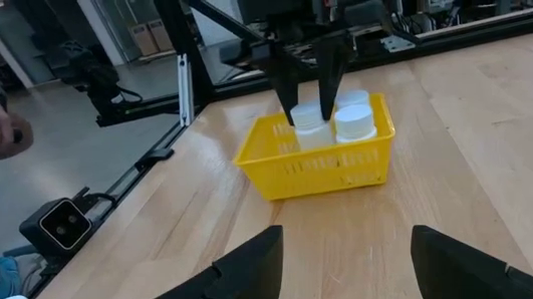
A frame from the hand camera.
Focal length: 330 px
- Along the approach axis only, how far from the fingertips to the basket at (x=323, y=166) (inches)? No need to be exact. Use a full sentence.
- Along the tool axis, the basket at (x=323, y=166) sits beyond the tool tip by 8 inches.
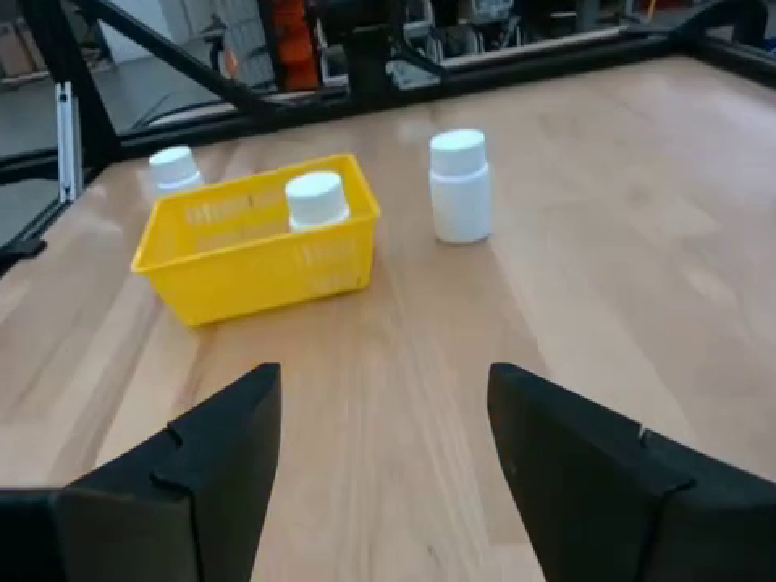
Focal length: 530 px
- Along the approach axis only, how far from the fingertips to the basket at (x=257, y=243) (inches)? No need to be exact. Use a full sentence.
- Along the tool axis, the basket at (x=257, y=243) sits beyond the tool tip by 8 inches.
